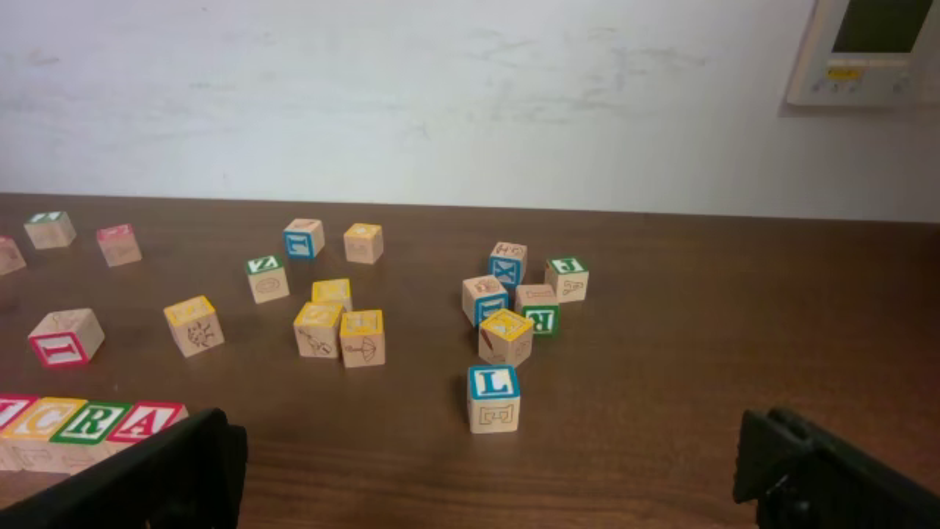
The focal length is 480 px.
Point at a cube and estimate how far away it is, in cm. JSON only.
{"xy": [494, 396], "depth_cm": 29.3}
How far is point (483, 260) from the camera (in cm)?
50.1
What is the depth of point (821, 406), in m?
0.328
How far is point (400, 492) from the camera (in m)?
0.269
